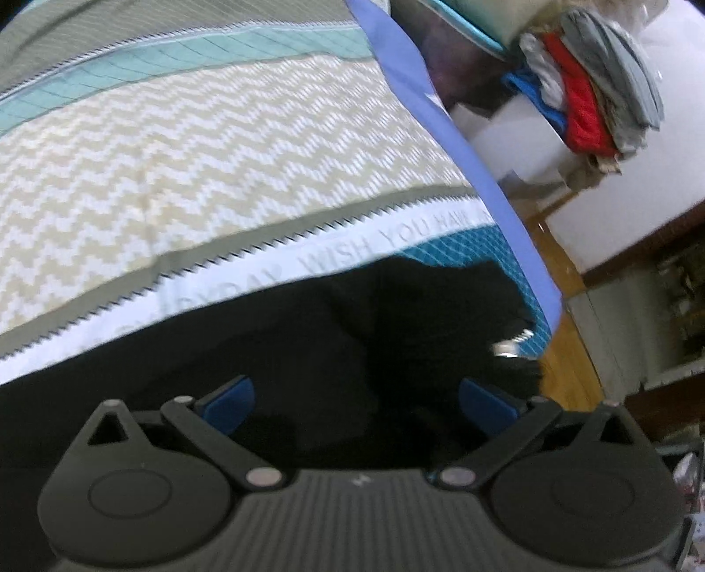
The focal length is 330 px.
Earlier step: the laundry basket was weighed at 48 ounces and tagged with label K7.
1. depth from camera for the patterned bed cover seen at [220, 154]
266mm.
2. Less than 1000mm between the lens and the surface at [461, 126]? (yes/no)
Yes.
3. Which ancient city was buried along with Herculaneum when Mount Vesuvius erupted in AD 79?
Pompeii was buried in that eruption.
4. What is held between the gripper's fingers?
Nothing
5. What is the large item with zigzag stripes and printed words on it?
It is a patterned bed cover.
6. how far is it the surface at [264, 269] to the patterned bed cover seen at [220, 154]
130mm.
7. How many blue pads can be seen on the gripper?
Two blue pads
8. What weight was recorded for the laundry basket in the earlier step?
The laundry basket was recorded at 48 ounces.
